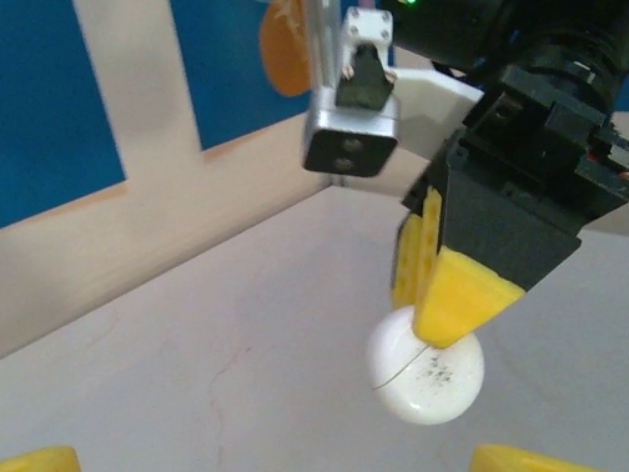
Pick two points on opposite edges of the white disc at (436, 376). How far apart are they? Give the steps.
Physical size: about 4.7 cm
Edge pixels: (368, 346), (477, 395)
Apparent size = sqrt((477 - 368)^2 + (395 - 346)^2) = 120 px
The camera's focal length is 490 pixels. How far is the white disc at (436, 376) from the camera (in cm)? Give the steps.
Distance from the camera = focal length * physical size / apparent size = 490 * 4.7 / 120 = 19.2 cm
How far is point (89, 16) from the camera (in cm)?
55.7
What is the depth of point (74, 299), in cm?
62.6
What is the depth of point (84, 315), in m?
0.606
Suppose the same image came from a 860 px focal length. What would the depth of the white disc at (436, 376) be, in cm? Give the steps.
Distance from the camera = focal length * physical size / apparent size = 860 * 4.7 / 120 = 33.7 cm
